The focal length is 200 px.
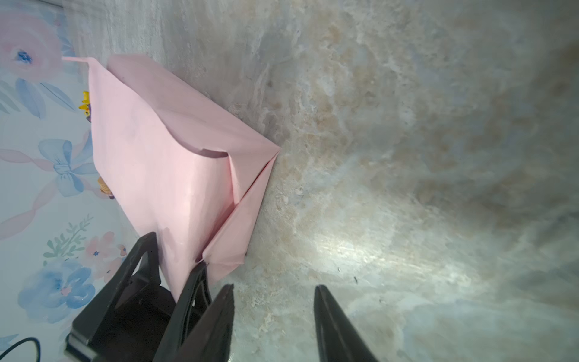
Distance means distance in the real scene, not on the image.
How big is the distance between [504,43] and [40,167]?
0.799 m

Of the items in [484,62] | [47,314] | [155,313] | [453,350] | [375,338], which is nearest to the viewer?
[484,62]

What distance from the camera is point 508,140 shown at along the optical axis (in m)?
0.090

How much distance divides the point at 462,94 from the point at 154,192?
0.638ft

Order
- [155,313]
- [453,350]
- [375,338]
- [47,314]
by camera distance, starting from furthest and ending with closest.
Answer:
[47,314], [155,313], [375,338], [453,350]

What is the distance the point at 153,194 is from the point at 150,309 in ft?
0.361

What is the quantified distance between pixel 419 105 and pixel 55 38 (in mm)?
824

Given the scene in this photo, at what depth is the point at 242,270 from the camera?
240mm

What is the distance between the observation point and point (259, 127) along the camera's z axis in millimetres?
179

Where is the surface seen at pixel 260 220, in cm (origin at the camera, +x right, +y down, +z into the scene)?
(-1.4, 3.7, 20.2)

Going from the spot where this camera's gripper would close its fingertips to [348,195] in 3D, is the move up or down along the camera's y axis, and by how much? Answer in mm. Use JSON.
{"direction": "up", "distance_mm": 41}

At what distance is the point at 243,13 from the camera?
0.164 metres

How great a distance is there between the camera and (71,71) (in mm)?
544

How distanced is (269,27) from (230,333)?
183 millimetres

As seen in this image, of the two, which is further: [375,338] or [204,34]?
[204,34]

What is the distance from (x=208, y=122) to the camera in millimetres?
142

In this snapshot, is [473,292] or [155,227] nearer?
[473,292]

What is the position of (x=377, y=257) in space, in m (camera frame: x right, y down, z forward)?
(0.070, 0.048, 0.137)

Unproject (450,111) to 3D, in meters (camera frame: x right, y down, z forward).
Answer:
(0.087, -0.032, 0.100)

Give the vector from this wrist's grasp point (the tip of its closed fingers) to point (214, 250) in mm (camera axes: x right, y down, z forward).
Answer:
(-45, 0, 63)

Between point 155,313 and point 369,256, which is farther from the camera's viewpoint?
point 155,313

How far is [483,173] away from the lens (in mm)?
97

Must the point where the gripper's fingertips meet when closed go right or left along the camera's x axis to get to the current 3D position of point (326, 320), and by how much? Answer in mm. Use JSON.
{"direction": "right", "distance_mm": 19}

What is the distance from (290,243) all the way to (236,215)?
0.192 ft

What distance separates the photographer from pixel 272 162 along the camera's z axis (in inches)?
6.65

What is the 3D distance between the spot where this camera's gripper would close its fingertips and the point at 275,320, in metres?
0.155

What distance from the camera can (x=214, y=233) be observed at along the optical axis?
0.147m
